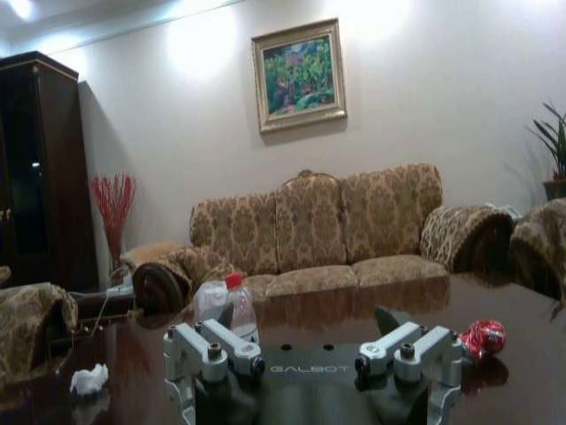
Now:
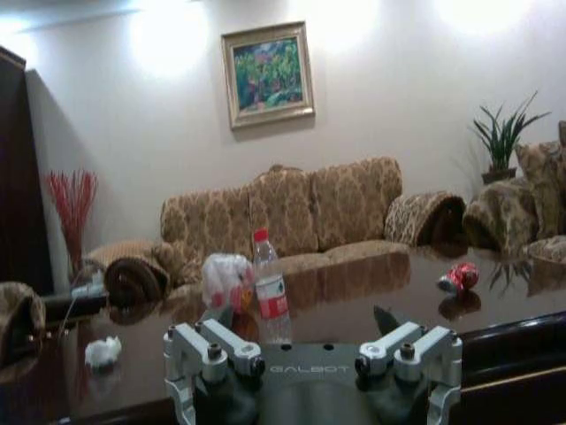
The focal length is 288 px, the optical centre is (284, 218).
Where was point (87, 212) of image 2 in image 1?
[127, 212]
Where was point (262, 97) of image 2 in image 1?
[292, 100]
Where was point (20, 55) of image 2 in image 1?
[74, 68]
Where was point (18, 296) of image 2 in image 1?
[50, 298]
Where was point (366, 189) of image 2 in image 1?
[400, 199]
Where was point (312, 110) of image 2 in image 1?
[344, 112]
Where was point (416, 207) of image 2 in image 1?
[455, 224]
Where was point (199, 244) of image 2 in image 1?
[225, 250]
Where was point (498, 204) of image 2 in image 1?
[557, 228]
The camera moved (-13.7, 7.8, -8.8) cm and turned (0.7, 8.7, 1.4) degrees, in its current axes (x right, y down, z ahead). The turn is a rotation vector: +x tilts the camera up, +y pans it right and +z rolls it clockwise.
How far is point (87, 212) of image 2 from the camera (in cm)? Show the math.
Same point in image 1: (127, 212)
Lens distortion: small
Corrected for the turn = (127, 212) rotated by (-0.7, -8.7, -1.4) degrees = (65, 220)
Parallax in x = 65 - 87 = -22 px
Pixels from centre = 65 - 284 = -219 px
Depth = (focal length * move right - pixels from centre * move ahead) / parallax = (288 * (-13.7) - (-219) * (-8.8)) / (-22) = (-3945.6 - 1927.2) / (-22) = -5872.8 / (-22) = 266.9 cm
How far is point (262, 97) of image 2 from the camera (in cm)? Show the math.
Same point in image 1: (292, 100)
Lens distortion: small, but non-square pixels can throw off triangulation
Estimated depth: about 273.2 cm
